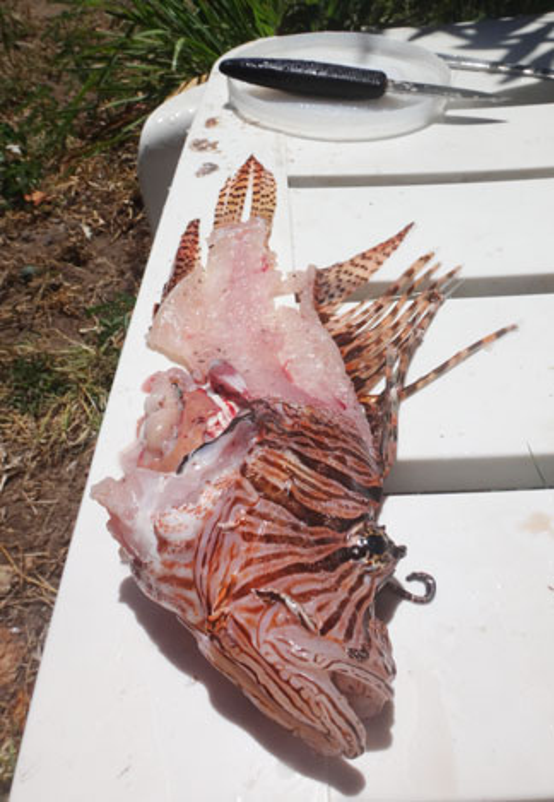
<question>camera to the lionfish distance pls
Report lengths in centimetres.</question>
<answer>Roughly 50.6 cm.</answer>
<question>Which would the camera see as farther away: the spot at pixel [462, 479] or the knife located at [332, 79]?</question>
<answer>The knife located at [332, 79], I'd say.</answer>
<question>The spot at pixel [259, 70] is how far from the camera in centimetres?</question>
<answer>81.6 cm.</answer>
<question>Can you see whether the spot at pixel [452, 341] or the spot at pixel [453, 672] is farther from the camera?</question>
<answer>the spot at pixel [452, 341]</answer>
